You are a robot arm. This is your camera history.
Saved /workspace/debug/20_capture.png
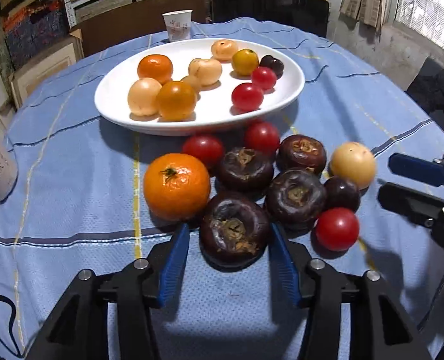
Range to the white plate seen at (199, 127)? about 5.4 inches
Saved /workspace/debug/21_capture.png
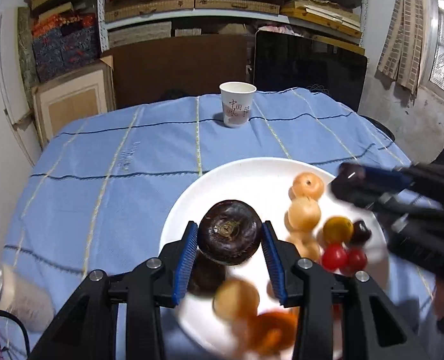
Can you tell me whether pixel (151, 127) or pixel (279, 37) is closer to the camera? pixel (151, 127)
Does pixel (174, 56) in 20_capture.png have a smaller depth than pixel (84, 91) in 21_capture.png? yes
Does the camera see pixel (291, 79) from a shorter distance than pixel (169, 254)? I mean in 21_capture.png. no
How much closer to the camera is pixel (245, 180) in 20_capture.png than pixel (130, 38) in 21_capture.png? 28.8 inches
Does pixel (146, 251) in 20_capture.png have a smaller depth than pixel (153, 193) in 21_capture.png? yes
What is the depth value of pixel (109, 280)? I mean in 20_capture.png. about 2.7 inches
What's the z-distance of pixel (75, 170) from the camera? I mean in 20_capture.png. about 6.3 inches
